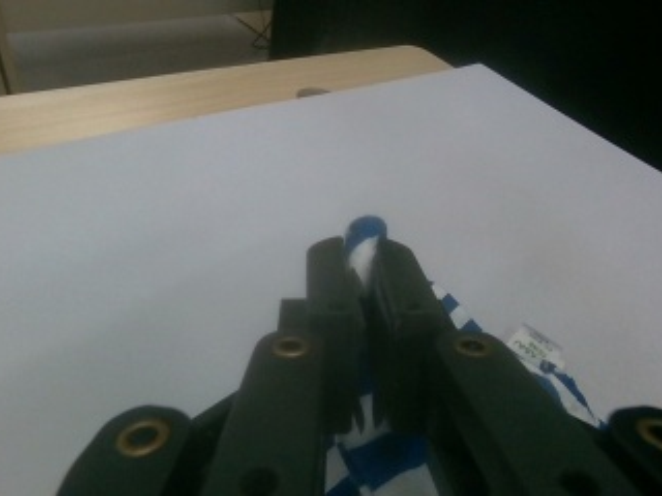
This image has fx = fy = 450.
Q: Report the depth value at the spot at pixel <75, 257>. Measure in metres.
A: Approximately 0.227 metres
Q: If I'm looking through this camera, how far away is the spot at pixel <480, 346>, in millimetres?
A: Approximately 73 millimetres
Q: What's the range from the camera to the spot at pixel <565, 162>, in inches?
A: Approximately 17.4 inches
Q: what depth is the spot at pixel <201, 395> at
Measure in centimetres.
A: Approximately 19.5 centimetres
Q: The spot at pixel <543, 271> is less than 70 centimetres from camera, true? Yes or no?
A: Yes
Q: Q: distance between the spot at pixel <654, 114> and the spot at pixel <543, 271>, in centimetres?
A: Approximately 58.9 centimetres
